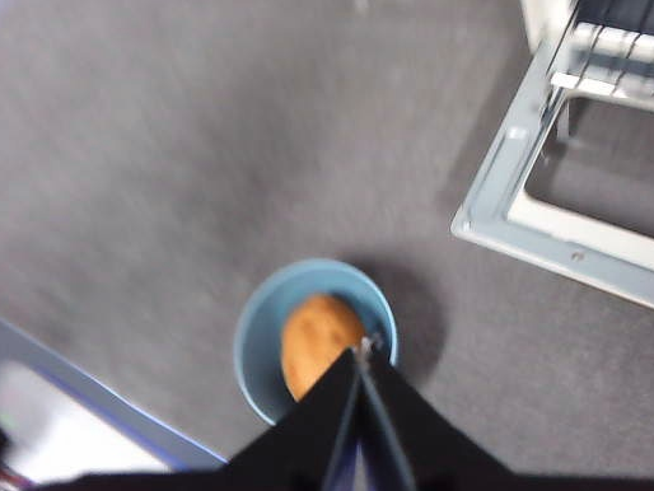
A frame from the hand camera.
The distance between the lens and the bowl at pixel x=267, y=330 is 43 centimetres.
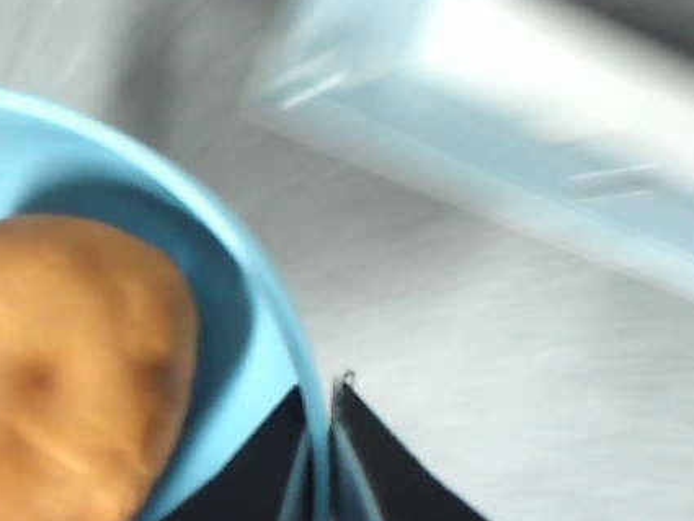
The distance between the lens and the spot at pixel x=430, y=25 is 20 centimetres.
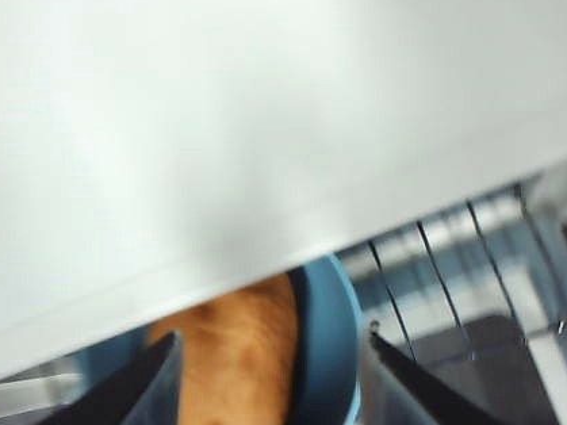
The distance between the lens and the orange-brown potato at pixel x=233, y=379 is 24 centimetres.
